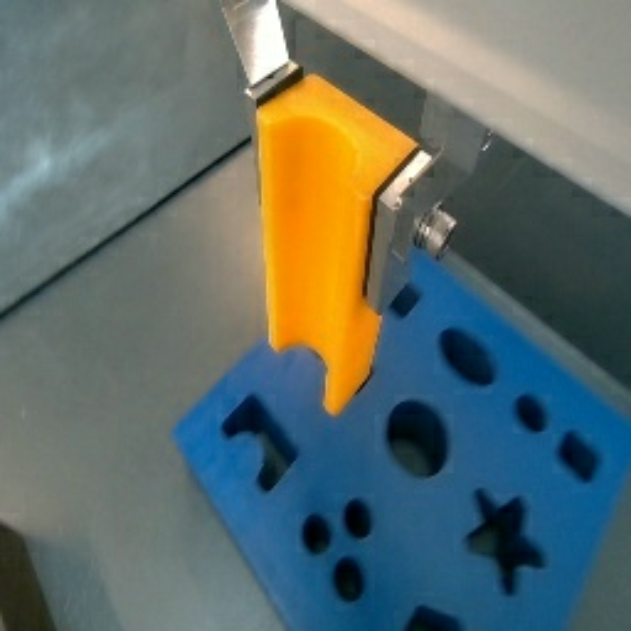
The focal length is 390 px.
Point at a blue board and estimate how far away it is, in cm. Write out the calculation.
Pixel: (472, 481)
Opposite edges: (259, 579), (578, 383)
Apparent size = sqrt((578 - 259)^2 + (579 - 383)^2) = 374 px
Physical size ≈ 24.1 cm
Depth = focal length * physical size / apparent size = 390 * 24.1 / 374 = 25.1 cm
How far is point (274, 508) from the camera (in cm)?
23.7
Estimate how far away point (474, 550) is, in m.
0.263
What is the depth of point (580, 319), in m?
0.328
